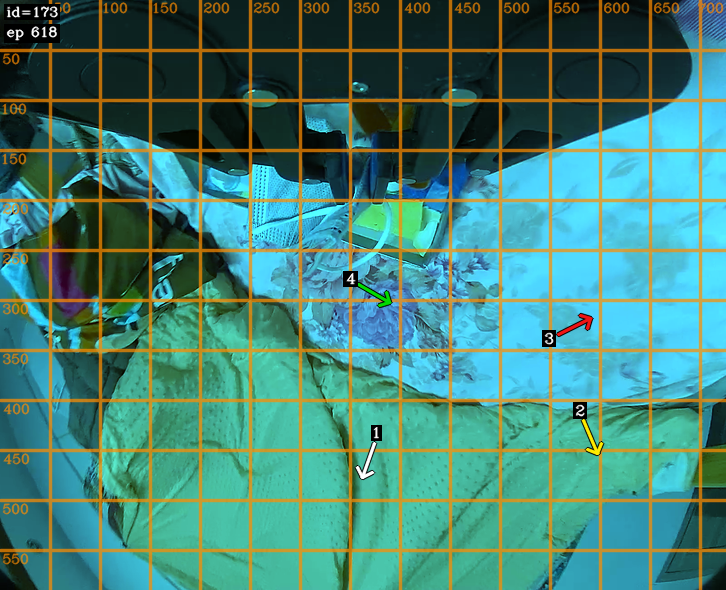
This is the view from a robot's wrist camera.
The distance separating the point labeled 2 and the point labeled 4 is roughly 463 mm.
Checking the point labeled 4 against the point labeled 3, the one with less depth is the point labeled 3.
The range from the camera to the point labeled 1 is 637 mm.
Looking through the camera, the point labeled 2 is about 422 mm away.
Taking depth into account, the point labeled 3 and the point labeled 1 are 579 mm apart.
